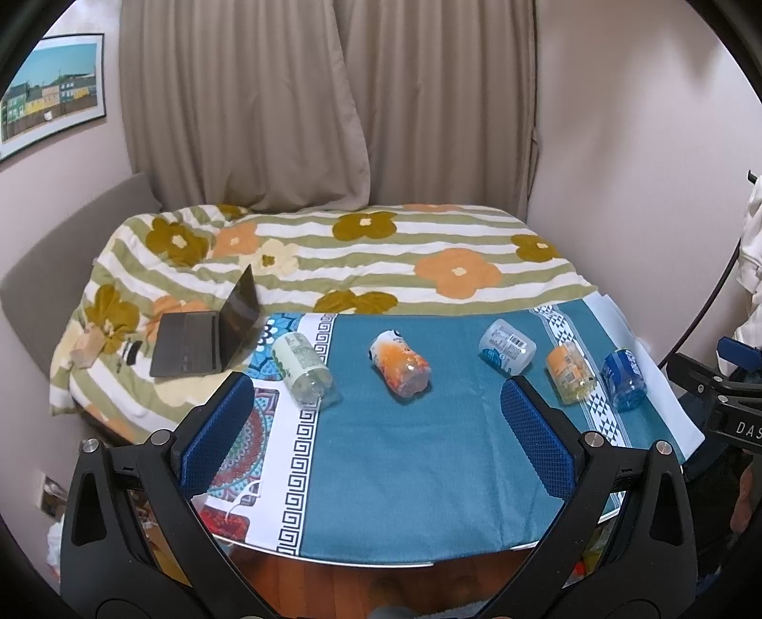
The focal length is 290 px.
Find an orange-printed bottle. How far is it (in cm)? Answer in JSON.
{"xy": [406, 370], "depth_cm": 36.9}
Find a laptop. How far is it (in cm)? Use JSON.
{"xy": [194, 342], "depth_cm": 71.7}
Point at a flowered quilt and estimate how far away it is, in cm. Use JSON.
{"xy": [411, 258], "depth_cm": 102.2}
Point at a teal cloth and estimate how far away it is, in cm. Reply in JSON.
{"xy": [429, 478], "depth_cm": 29.8}
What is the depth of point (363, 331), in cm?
50.4
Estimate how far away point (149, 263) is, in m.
0.879
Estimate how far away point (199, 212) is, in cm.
126.8
